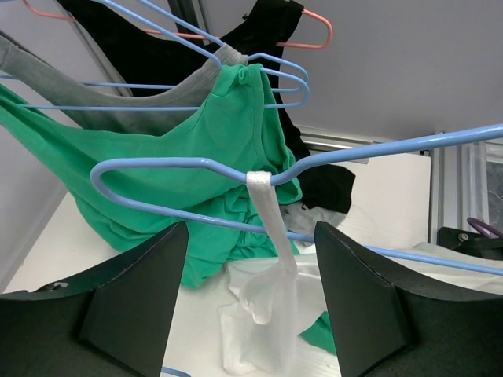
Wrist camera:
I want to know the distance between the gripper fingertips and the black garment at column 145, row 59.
Looks like 36.6 centimetres.
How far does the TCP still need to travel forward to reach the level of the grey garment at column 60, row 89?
21.9 centimetres more.
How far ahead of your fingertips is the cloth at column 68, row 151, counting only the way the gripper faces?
19.4 centimetres ahead.
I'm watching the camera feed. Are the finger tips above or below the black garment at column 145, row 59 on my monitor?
In the picture, the finger tips are below the black garment at column 145, row 59.
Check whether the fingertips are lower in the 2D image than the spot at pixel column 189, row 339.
No.
